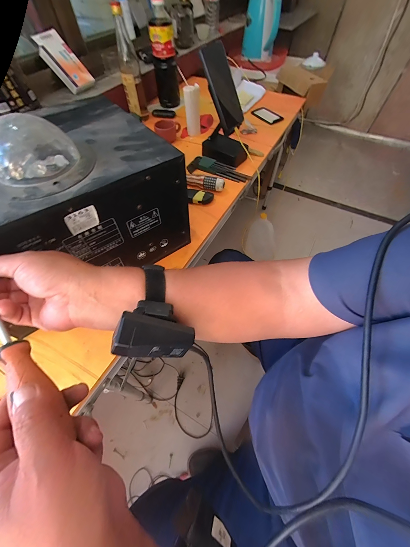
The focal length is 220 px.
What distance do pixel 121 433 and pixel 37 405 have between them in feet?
2.363

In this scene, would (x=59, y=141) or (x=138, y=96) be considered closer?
(x=59, y=141)

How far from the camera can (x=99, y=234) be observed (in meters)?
0.311

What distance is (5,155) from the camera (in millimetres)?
232

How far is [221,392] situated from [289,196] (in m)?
1.160

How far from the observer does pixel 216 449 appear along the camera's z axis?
2.216 feet

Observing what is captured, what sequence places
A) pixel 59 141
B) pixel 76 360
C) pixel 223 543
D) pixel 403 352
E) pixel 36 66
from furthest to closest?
pixel 36 66
pixel 76 360
pixel 59 141
pixel 223 543
pixel 403 352

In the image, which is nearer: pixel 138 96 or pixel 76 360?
pixel 76 360

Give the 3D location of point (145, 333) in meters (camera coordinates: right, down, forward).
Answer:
(-0.051, 0.051, 0.184)

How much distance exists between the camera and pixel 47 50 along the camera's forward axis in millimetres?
583

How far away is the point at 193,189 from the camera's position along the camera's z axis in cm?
56.3

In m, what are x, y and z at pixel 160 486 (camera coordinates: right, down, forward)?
(-0.079, 0.377, 0.381)

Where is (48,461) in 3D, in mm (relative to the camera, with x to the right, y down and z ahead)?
(-101, 121, 139)

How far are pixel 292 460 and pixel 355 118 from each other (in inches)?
79.39

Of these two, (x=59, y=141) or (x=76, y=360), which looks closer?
(x=59, y=141)

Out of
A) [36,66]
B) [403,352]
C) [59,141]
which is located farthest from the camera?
[36,66]

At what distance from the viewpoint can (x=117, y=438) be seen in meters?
0.707

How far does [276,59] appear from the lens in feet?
3.543

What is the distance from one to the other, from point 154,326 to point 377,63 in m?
1.695

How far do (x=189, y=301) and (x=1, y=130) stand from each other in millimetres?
269

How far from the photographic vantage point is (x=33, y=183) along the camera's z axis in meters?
0.253

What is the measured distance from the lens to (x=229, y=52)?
101.8 cm

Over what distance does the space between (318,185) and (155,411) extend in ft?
5.179
